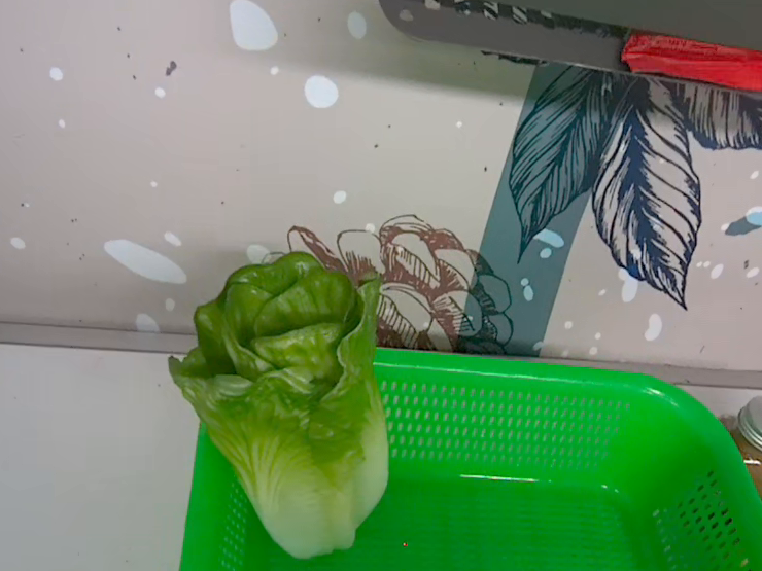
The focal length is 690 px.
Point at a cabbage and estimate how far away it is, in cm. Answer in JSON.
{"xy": [275, 377], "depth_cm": 35.7}
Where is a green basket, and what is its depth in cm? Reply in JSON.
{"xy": [570, 479], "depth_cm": 57.0}
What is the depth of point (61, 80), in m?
0.467
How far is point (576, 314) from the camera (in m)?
0.680
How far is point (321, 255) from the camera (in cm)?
59.4
